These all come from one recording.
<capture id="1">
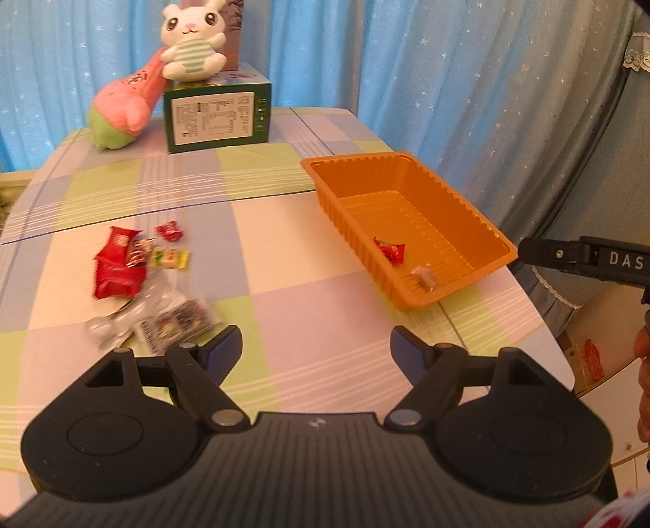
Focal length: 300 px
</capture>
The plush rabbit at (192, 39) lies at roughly 40 centimetres from the camera.
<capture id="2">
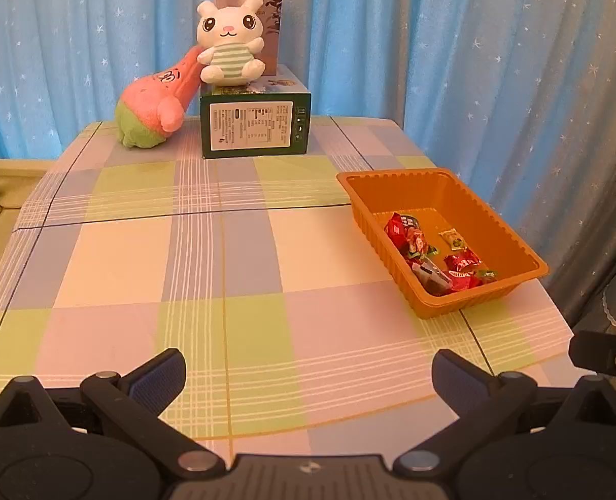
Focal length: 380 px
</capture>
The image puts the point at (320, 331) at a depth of 41 centimetres.
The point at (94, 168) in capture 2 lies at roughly 63 centimetres from the camera.
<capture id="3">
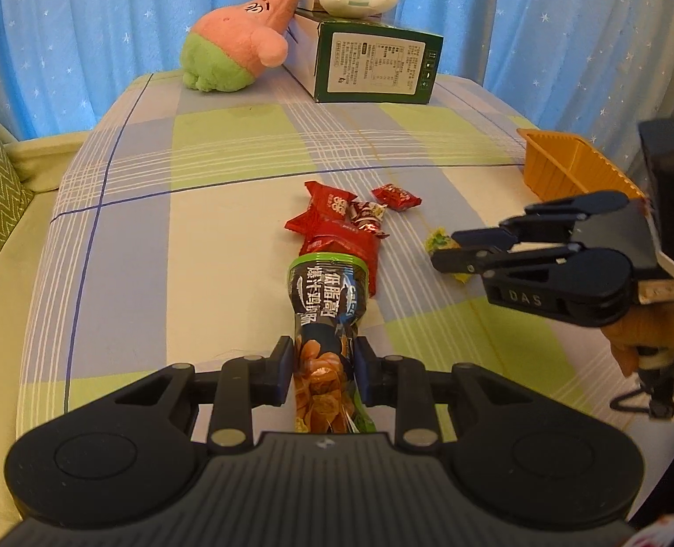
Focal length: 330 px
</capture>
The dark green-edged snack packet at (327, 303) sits 16 centimetres from the camera.
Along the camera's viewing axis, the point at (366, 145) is 36 centimetres out.
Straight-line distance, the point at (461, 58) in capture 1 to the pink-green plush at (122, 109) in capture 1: 92 centimetres.
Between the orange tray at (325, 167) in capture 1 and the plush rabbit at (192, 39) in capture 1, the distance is 34 centimetres.
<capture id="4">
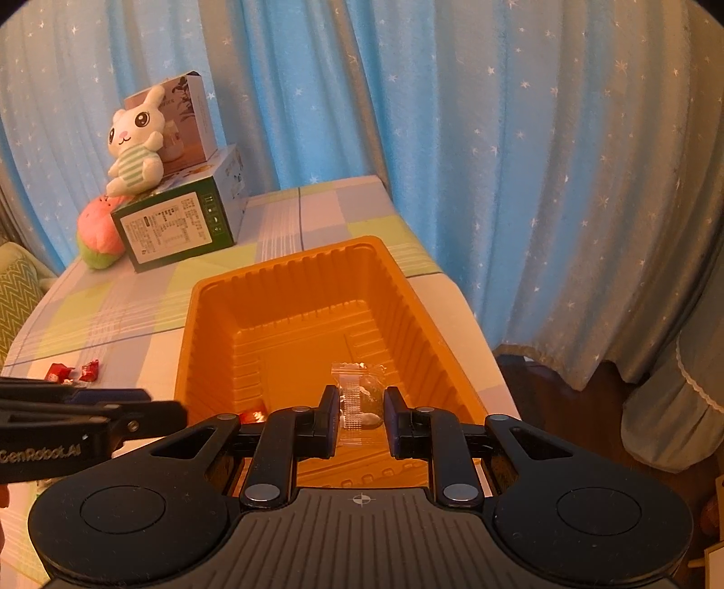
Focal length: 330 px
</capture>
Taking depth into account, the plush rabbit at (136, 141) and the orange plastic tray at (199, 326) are 37 centimetres apart.
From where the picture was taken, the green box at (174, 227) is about 48 centimetres away.
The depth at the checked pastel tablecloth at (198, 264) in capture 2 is 47 centimetres.
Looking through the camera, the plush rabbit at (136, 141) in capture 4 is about 41 centimetres away.
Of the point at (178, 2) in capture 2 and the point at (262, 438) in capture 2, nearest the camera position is the point at (262, 438) in capture 2.
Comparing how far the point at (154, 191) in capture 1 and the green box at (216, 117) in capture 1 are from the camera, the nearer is the point at (154, 191) in capture 1.
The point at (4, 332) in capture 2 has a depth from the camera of 34 centimetres.
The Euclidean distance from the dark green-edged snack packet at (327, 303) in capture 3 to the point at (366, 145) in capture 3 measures 26 centimetres.
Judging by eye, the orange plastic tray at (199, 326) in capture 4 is 30 centimetres from the camera.
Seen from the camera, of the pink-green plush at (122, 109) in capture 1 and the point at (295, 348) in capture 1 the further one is the pink-green plush at (122, 109) in capture 1.
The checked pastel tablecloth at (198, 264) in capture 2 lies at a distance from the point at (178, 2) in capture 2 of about 79 centimetres.
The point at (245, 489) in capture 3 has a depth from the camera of 5 centimetres.
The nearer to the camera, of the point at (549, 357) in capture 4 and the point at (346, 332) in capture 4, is the point at (346, 332) in capture 4.
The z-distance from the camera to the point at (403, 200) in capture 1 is 50 centimetres.
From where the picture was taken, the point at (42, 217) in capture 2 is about 51 centimetres away.
